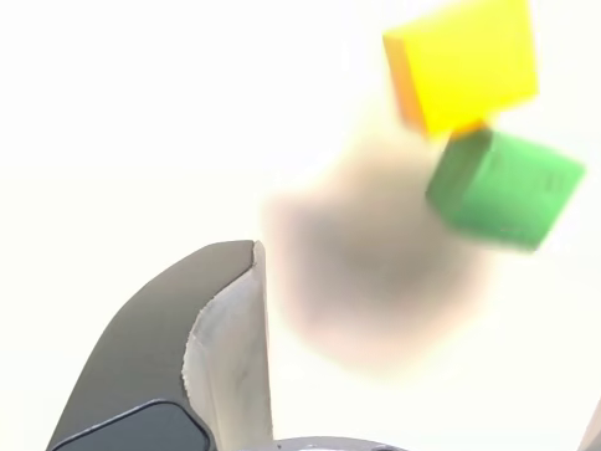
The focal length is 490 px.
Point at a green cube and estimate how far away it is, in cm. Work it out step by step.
Position in the image: (501, 188)
Opposite edges: (441, 161), (559, 214)
Size in the image = sqrt((559 - 441)^2 + (214 - 161)^2) = 129 px
Physical size ≈ 5.1 cm
Depth = focal length * physical size / size in the image = 490 * 5.1 / 129 = 19.4 cm
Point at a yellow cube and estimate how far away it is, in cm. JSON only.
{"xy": [462, 63], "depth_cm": 16.5}
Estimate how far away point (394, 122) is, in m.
0.215
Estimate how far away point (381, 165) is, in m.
0.226
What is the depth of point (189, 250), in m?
0.254
